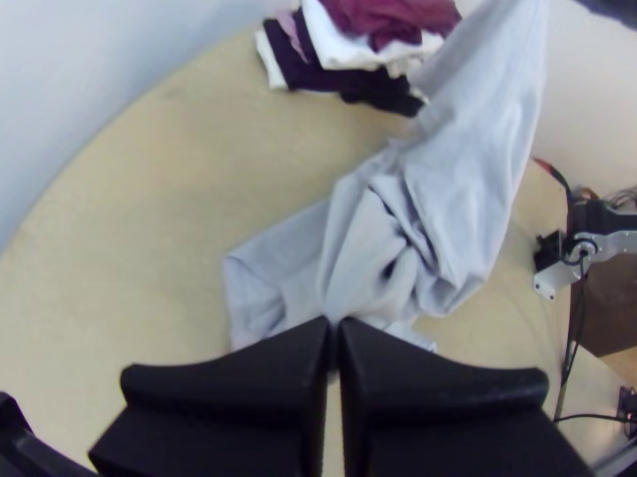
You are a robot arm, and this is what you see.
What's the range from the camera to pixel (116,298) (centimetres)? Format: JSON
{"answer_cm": 25.3}
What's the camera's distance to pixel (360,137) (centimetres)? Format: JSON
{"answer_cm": 41.1}
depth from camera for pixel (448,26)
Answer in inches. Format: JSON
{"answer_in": 14.1}
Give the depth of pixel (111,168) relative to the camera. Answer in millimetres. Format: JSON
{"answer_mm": 313}
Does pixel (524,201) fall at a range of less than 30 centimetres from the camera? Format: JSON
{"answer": false}
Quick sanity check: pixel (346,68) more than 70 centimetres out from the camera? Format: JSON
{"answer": false}
